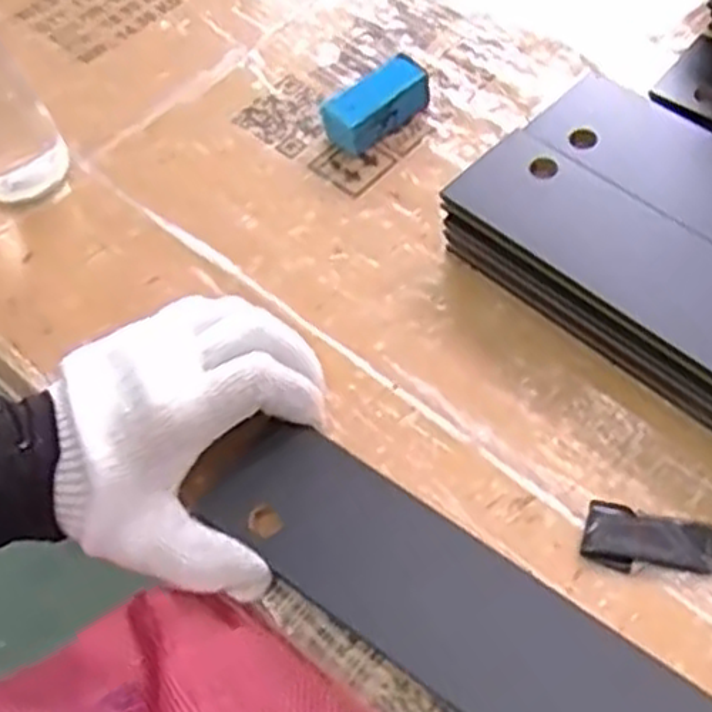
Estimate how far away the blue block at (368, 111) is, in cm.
52.9
